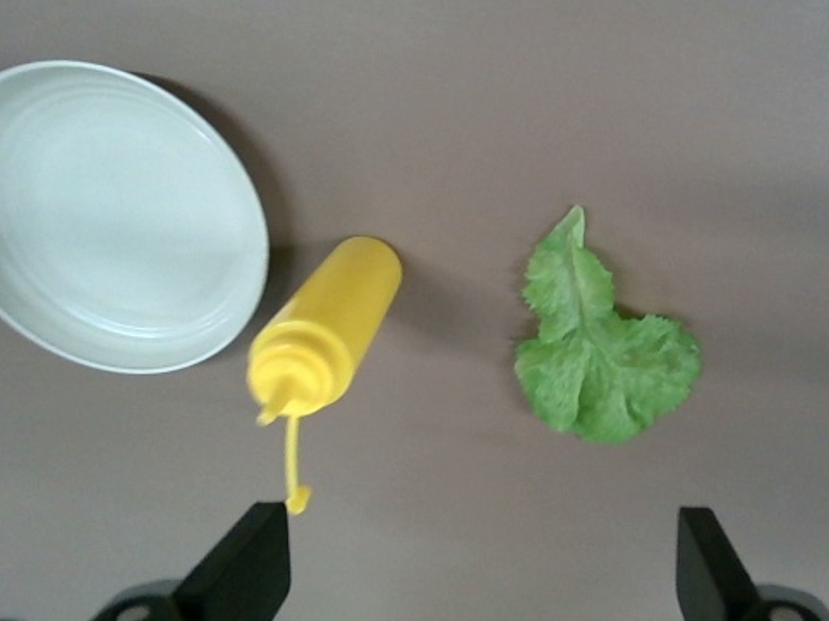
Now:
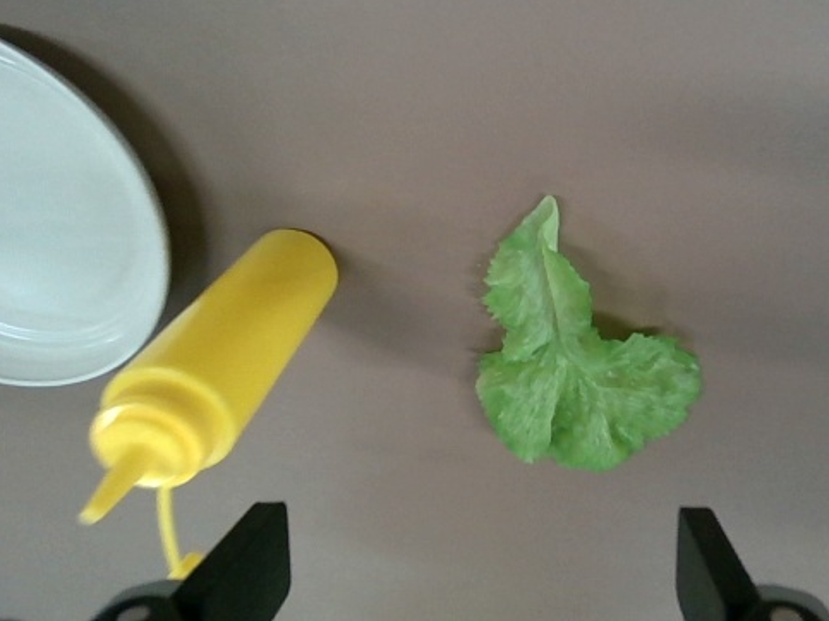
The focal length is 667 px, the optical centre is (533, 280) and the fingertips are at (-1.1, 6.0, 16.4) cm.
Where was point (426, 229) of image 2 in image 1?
[476, 235]
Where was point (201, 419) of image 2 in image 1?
[332, 360]
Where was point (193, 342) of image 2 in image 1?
[314, 305]
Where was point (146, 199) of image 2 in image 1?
[253, 212]
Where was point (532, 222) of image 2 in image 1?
[563, 227]
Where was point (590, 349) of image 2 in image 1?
[612, 330]
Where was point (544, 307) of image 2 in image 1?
[572, 299]
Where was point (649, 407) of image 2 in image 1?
[659, 384]
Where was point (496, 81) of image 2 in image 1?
[537, 117]
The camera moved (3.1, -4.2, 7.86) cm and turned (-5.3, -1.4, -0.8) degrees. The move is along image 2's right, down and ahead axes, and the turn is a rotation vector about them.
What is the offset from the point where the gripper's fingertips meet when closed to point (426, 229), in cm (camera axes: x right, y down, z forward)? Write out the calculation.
Match in image 1: (476, 235)
Lens distortion: small
Corrected for the turn = (476, 235) rotated by (5.3, 1.4, 0.8) degrees = (493, 172)
Shift in x = 493 − 426 = 67 px
Pixels from centre = 493 − 533 = -40 px
Depth = (focal length × move right − pixels from centre × move ahead) ÷ shift = (667 × 3.1 − (-40) × 7.86) ÷ 67 = (2067.7 − (-314.4)) ÷ 67 = 2382.1 ÷ 67 = 35.6 cm
Right of the camera = (x − centre x) × depth ÷ focal length = (426 − 533) × 35.6 ÷ 667 = -5.7 cm
Down from the camera = (y − centre y) × depth ÷ focal length = (229 − 280) × 35.6 ÷ 667 = -2.7 cm
Offset = (right, down, depth) − fingertips = (-5.7, -2.7, 35.6) − (-1.1, 6.0, 16.4) = (-4.6, -8.7, 19.2) cm
Would the fingertips close on that exact spot? no
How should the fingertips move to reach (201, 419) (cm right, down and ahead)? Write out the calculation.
Match in image 1: (332, 360)
Lens distortion: small
Corrected for the turn = (332, 360) rotated by (5.3, 1.4, 0.8) degrees = (350, 295)
Shift in x = 350 − 201 = 149 px
Pixels from centre = 350 − 533 = -183 px
Depth = (focal length × move right − pixels from centre × move ahead) ÷ shift = (667 × 3.1 − (-183) × 7.86) ÷ 149 = (2067.7 − (-1438.38)) ÷ 149 = 3506.08 ÷ 149 = 23.5 cm
Right of the camera = (x − centre x) × depth ÷ focal length = (201 − 533) × 23.5 ÷ 667 = -11.7 cm
Down from the camera = (y − centre y) × depth ÷ focal length = (419 − 280) × 23.5 ÷ 667 = 4.9 cm
Offset = (right, down, depth) − fingertips = (-11.7, 4.9, 23.5) − (-1.1, 6.0, 16.4) = (-10.6, -1.1, 7.1) cm
Would the fingertips close on that exact spot? no
